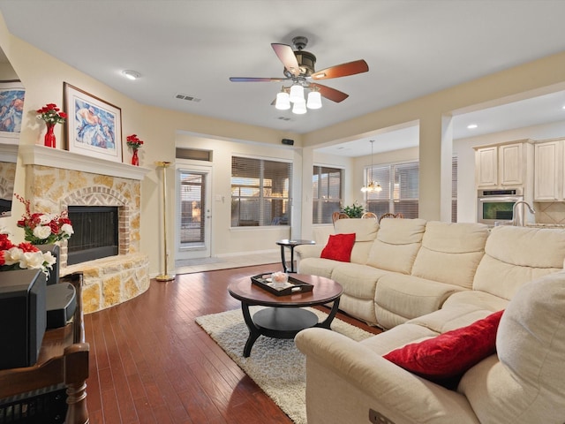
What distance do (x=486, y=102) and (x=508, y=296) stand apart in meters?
2.44

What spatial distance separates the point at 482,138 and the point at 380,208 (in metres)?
3.25

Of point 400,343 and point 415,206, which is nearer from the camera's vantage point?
point 400,343

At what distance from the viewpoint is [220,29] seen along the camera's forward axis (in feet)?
8.79

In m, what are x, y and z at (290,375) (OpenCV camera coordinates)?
(0.05, 1.15, 2.12)

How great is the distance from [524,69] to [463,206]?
13.1ft

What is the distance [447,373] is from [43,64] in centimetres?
427

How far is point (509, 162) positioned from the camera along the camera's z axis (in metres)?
5.48

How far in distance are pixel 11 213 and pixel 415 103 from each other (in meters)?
4.84

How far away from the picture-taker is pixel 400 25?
261 cm

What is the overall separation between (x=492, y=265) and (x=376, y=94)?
2.70m

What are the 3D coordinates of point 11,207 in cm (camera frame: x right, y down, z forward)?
(-226, -4, 252)

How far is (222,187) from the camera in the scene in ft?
23.2

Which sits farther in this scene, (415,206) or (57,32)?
(415,206)

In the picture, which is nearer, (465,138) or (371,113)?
(371,113)

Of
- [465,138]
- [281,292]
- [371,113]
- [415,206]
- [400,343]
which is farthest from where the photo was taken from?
[415,206]

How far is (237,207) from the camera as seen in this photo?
24.2 ft

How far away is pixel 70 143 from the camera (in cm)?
347

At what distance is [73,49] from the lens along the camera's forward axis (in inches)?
121

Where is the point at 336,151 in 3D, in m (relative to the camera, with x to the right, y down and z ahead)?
(1.54, -1.71, 8.59)

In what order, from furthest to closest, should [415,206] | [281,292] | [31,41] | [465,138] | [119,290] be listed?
[415,206] > [465,138] > [119,290] > [31,41] > [281,292]

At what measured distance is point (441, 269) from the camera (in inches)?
113

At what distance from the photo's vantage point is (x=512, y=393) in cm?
87
